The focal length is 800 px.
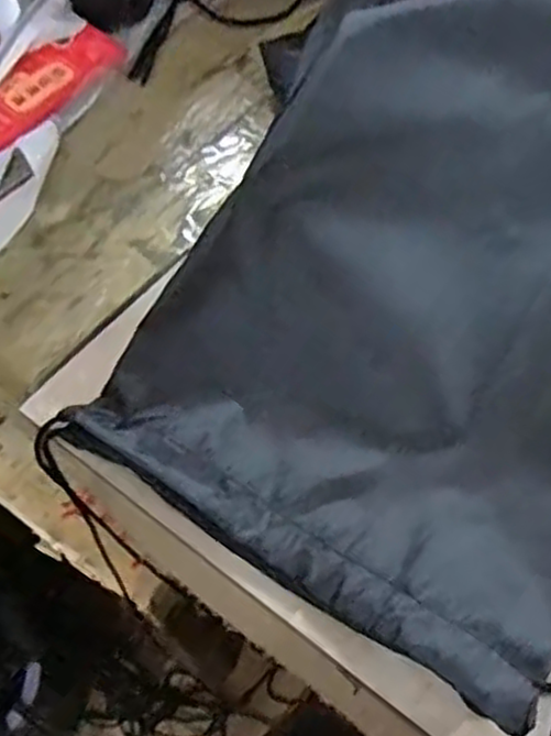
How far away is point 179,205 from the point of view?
0.542m

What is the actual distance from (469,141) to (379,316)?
11.2 centimetres

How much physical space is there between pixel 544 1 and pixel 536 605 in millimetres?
321

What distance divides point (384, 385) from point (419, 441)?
0.035 m

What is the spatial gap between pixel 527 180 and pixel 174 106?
271 mm

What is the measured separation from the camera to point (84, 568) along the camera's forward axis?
683 mm

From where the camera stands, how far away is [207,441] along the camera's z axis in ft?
1.372

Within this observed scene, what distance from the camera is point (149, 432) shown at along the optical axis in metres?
0.420

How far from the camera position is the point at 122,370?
442 millimetres

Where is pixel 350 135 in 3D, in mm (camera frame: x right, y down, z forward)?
(41, -124, 443)

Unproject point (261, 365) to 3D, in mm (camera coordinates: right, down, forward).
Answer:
(-7, 0, 433)

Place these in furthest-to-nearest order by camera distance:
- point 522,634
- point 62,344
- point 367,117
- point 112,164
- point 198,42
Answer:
point 198,42 → point 112,164 → point 62,344 → point 367,117 → point 522,634

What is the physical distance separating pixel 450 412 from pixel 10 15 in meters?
0.424

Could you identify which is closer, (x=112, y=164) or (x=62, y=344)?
(x=62, y=344)

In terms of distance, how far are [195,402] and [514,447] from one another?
0.167m

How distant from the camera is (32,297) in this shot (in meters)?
0.513

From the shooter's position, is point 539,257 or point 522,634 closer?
point 522,634

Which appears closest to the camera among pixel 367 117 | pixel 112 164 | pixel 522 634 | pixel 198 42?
pixel 522 634

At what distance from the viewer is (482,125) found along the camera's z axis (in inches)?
17.75

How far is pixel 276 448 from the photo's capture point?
1.369ft

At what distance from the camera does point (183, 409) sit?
42.6cm

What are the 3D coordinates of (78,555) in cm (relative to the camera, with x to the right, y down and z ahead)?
(-16.9, 16.2, 69.1)

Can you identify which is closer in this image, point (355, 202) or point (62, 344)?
point (355, 202)
